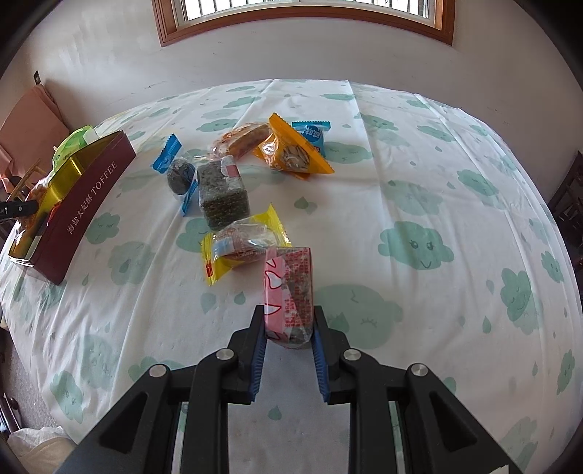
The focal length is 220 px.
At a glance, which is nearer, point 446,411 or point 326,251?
point 446,411

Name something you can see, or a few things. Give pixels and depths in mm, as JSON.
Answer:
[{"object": "dark seaweed block", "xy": [224, 197], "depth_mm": 156}, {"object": "orange packet", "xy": [295, 153], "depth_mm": 175}, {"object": "pink snack packet", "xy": [289, 291], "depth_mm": 109}, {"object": "yellow packet", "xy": [244, 242], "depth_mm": 137}, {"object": "blue-ended candy", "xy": [179, 171], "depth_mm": 154}]

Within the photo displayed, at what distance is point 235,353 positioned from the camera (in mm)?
77

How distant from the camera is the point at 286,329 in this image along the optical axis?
0.329ft

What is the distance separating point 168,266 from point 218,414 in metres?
0.133

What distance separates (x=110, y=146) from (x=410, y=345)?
39.1 centimetres

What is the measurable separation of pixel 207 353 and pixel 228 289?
0.148 feet

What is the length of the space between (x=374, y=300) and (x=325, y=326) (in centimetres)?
5.2

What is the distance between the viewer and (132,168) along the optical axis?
0.249 m

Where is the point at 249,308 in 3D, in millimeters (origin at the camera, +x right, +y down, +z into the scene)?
(-24, 35, 136)

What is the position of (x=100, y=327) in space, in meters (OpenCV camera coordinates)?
(-0.152, 0.061, 0.128)

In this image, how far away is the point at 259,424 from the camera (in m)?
0.096

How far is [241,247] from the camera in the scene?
5.32 inches

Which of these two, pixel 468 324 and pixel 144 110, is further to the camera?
pixel 144 110

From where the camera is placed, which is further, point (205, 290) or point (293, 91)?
point (293, 91)

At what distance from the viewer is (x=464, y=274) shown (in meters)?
0.135

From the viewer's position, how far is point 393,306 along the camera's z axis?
12.9 centimetres

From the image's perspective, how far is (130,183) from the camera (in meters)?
0.228
